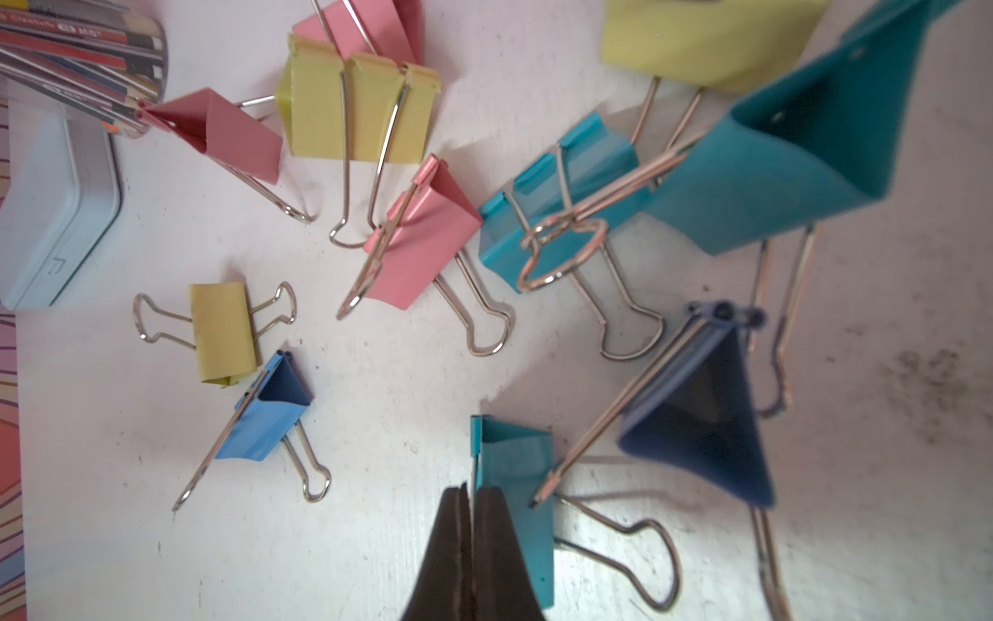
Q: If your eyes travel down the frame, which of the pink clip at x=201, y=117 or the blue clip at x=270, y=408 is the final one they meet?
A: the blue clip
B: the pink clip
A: A: the blue clip
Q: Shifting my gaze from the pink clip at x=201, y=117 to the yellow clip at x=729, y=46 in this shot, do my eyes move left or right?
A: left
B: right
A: B: right
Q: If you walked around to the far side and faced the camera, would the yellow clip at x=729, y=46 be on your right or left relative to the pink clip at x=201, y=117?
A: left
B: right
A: A: left
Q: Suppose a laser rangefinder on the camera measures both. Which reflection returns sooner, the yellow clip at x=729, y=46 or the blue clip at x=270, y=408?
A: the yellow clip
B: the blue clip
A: A: the yellow clip
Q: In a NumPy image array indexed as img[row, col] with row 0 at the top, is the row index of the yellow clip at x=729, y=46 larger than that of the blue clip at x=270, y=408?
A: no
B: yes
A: A: no
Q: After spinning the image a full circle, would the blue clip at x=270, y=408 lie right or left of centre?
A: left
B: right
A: A: left
